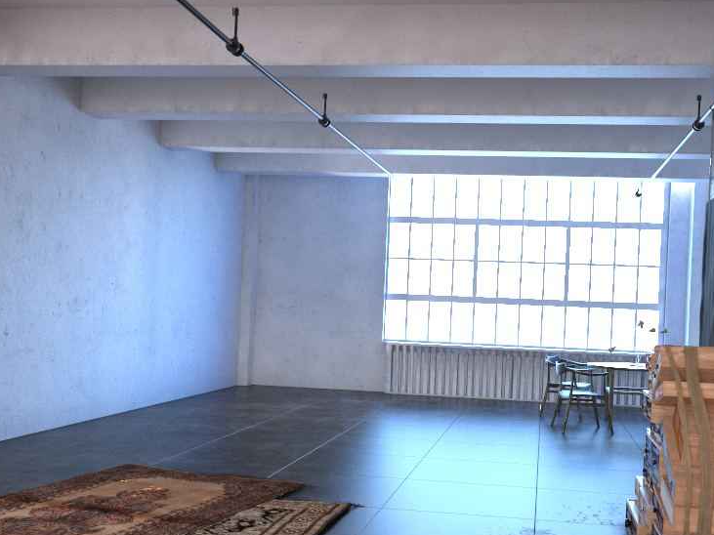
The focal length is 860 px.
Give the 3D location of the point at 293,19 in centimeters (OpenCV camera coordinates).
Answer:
(-53, -210, 749)

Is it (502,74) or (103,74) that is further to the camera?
(103,74)

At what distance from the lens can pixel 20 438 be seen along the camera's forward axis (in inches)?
344

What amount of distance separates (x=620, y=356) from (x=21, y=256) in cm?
922

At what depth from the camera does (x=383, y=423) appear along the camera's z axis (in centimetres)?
1069

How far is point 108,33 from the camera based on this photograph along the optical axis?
309 inches

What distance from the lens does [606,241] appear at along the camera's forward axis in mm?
14070

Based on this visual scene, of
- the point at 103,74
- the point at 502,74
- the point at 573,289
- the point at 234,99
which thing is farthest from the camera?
the point at 573,289

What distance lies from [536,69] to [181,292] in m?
7.03

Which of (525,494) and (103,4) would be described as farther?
(103,4)

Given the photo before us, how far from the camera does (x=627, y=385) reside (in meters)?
13.6

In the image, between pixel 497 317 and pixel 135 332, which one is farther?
pixel 497 317

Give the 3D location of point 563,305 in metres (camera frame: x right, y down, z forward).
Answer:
(3.42, 0.62, 14.16)

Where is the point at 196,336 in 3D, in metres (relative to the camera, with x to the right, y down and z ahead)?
(-2.40, 1.04, 13.17)

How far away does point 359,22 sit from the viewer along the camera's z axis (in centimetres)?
737

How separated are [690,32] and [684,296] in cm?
771

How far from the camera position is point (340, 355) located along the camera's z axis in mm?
14818

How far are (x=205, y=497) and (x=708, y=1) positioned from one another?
17.8 ft

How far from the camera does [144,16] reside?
779cm

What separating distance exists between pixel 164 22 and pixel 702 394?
553 cm

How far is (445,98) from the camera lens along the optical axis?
9.03 metres

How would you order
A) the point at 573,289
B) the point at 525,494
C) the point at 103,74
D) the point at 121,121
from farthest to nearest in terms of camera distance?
the point at 573,289 > the point at 121,121 > the point at 103,74 > the point at 525,494

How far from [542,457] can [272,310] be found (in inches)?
295
